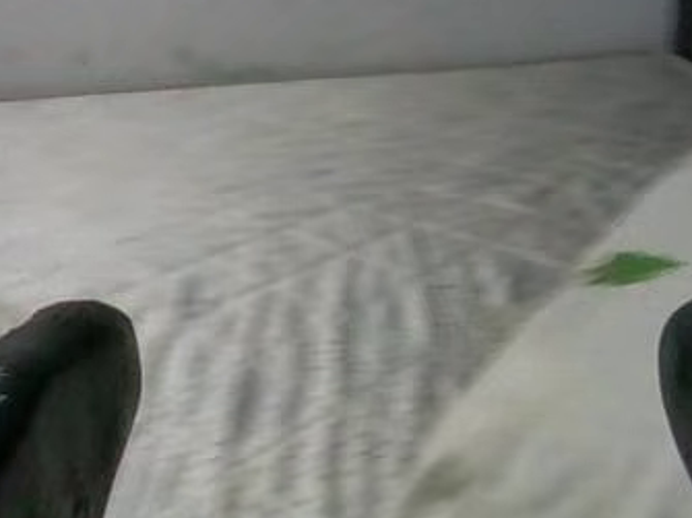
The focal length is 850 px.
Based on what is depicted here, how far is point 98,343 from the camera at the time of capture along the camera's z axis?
0.091 m

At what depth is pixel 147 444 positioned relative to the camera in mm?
533

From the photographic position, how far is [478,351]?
609 millimetres

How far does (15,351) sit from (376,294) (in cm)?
62.5

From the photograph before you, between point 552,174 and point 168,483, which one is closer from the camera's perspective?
point 168,483

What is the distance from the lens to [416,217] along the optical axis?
2.762 ft

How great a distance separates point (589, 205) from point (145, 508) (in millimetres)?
543

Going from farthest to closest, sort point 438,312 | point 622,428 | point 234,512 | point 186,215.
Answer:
point 186,215
point 438,312
point 234,512
point 622,428

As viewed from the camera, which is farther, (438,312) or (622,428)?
(438,312)

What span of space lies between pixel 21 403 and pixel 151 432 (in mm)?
493

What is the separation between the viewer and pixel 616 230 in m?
0.480

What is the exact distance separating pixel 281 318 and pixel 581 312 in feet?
1.041

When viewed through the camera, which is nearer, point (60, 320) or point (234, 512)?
point (60, 320)

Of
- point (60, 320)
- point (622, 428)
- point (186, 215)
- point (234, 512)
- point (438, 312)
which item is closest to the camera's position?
point (60, 320)

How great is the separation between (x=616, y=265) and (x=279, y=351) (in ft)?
0.919

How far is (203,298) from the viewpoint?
0.714 m

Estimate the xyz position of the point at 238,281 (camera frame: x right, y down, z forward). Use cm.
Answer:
(-9.4, 2.0, 73.9)

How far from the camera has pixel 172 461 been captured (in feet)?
1.693

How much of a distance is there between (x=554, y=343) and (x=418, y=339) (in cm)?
24.9

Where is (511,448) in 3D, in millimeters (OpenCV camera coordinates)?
(70, 81, 354)

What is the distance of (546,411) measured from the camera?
356mm

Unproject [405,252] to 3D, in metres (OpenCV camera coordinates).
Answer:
(0.055, -0.005, 0.770)

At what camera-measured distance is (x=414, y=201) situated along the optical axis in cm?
87.5
